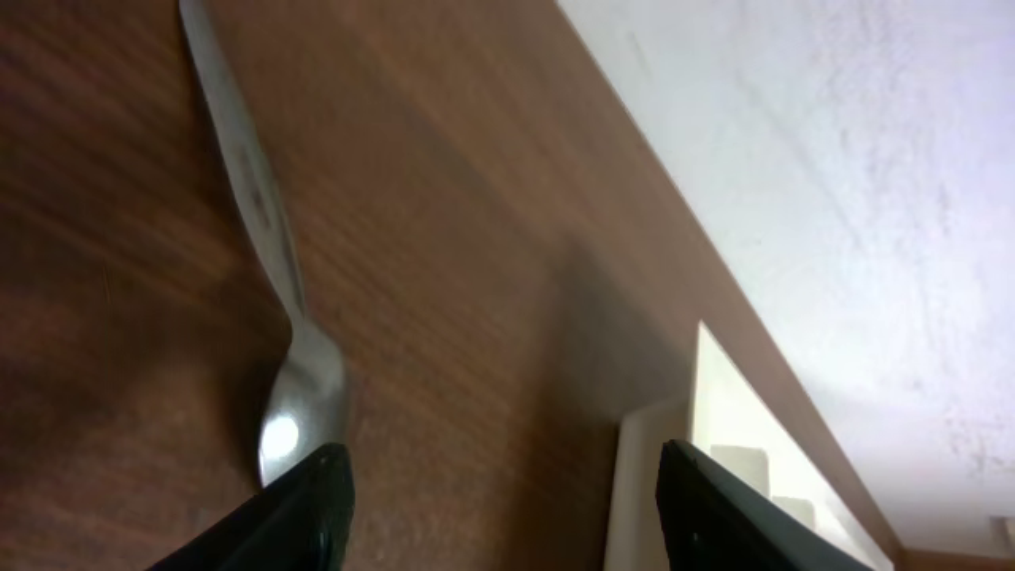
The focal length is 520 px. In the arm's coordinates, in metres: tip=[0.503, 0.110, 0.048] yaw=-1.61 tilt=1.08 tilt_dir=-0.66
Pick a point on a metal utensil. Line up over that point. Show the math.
Metal utensil: pixel (308, 403)
Where the gripper would land: (332, 467)
Offset right in the image ≈ -0.011 m
Offset up in the image ≈ 0.015 m
Image right, in the arm's axes = (cos(yaw), sin(yaw)) = (cos(-1.61), sin(-1.61)) = (-0.039, -0.999)
Image up, in the arm's axes = (-sin(yaw), cos(yaw)) = (0.999, -0.039)
Move = offset right × image right + offset up × image up = -0.011 × (-0.039, -0.999) + 0.015 × (0.999, -0.039) = (0.015, 0.010) m
Goal = tip + move = (0.503, 0.110) + (0.015, 0.010) = (0.518, 0.120) m
Distance to move = √(0.015² + 0.010²) = 0.018 m
Lined up before moving (within 0.02 m)? 0.018 < 0.02, so yes
